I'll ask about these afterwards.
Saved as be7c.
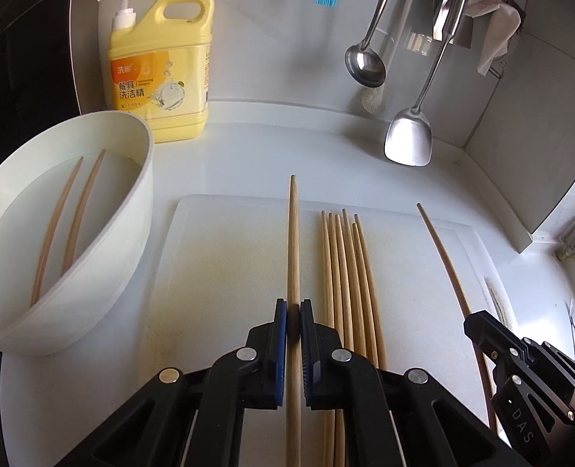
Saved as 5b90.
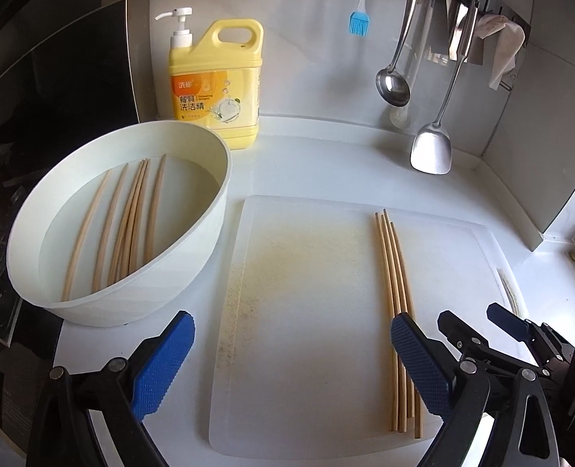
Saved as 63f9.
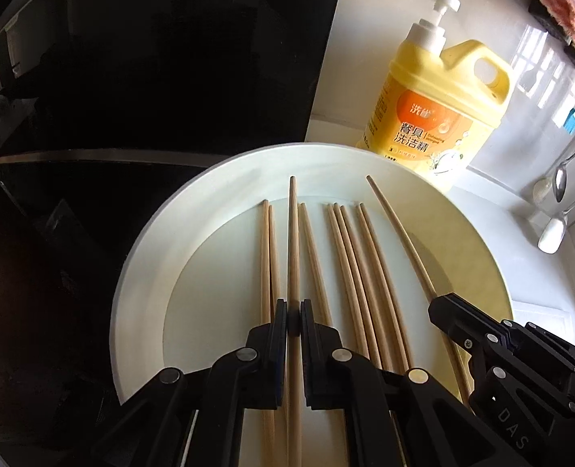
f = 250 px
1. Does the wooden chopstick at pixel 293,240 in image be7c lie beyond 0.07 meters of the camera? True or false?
true
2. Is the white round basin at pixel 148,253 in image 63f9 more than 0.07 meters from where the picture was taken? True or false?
true
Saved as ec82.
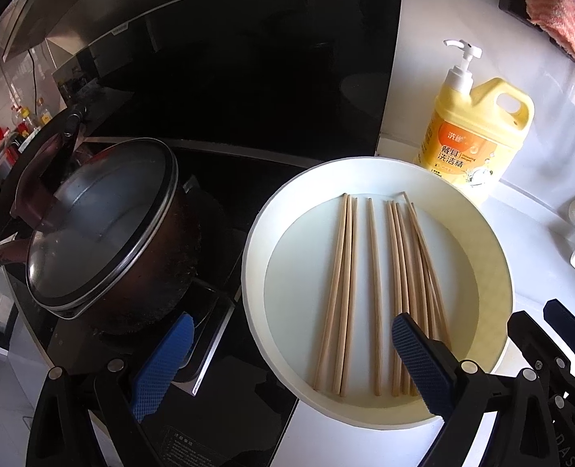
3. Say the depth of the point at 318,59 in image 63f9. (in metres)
0.173 meters
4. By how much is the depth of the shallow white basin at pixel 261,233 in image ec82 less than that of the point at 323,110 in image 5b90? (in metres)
0.177 meters
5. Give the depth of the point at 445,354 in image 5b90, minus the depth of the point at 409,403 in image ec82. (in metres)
-0.107 meters
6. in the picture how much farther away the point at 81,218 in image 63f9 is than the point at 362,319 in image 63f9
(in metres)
0.043 meters
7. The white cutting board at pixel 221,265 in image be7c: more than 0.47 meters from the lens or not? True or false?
false
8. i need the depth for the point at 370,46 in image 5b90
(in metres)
0.320 meters
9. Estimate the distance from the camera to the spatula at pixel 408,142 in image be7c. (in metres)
0.346 meters
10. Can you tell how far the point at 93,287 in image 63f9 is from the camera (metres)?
0.146 meters
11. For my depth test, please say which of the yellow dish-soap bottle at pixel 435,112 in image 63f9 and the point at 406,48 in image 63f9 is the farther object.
the yellow dish-soap bottle at pixel 435,112 in image 63f9
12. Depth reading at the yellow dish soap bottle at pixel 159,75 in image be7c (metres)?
0.231 meters
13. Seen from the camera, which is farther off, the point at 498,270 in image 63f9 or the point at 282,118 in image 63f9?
the point at 282,118 in image 63f9
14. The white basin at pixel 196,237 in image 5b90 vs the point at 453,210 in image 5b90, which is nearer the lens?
the white basin at pixel 196,237 in image 5b90
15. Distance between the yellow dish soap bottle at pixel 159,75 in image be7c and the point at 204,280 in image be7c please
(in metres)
0.256 meters
